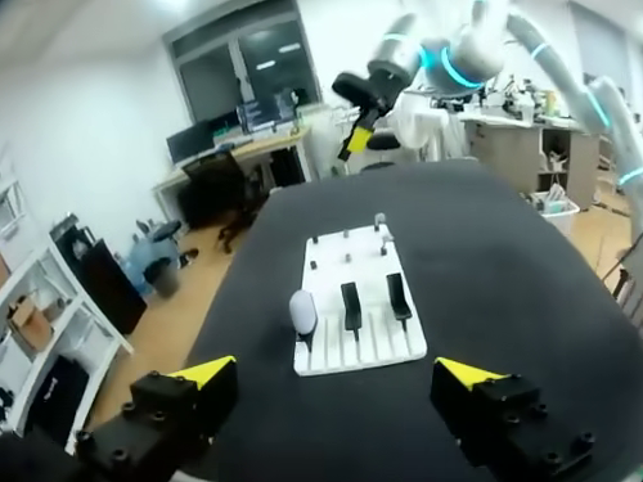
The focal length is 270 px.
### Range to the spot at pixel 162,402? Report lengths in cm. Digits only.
5.9

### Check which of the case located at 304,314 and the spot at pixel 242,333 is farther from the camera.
spot at pixel 242,333

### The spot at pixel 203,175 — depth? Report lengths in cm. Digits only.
191.3

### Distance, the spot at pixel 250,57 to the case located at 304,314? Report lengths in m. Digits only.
3.186

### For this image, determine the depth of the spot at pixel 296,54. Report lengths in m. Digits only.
2.438

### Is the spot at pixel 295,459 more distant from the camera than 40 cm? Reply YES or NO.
NO

